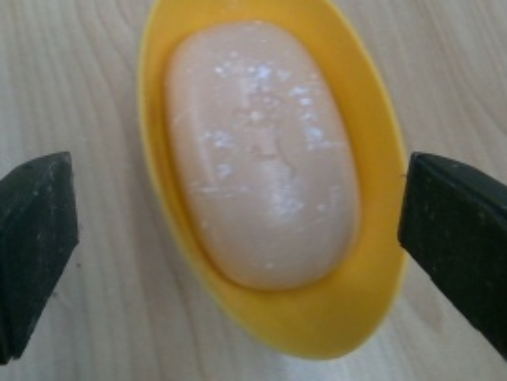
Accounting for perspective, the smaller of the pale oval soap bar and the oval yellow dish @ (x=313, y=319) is the pale oval soap bar.
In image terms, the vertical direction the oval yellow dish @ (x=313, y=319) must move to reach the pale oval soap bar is up.
